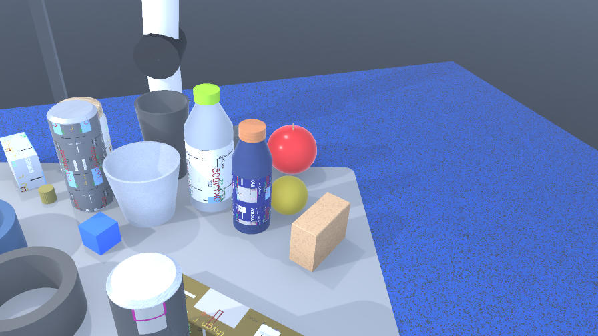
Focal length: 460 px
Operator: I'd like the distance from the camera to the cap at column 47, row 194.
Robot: 0.582 metres
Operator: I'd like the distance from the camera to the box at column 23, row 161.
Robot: 0.586 metres
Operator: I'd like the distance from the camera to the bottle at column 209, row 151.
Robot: 0.543 metres
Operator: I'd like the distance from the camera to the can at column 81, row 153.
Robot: 0.530 metres
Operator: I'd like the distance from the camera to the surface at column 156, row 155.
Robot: 0.587 metres
